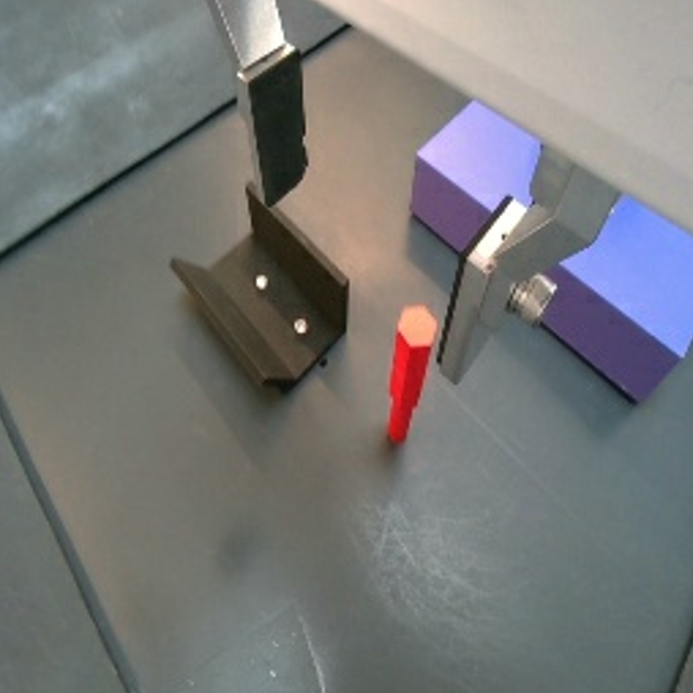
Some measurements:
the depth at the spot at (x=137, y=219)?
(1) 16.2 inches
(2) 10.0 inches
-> 1
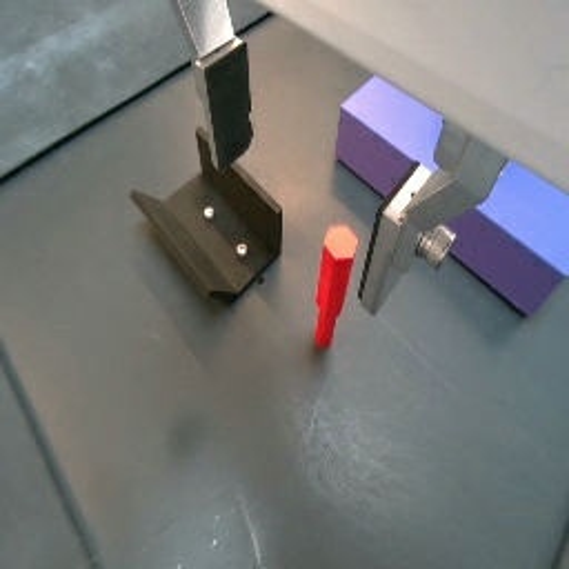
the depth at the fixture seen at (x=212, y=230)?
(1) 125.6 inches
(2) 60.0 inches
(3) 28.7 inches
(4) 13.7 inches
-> 4
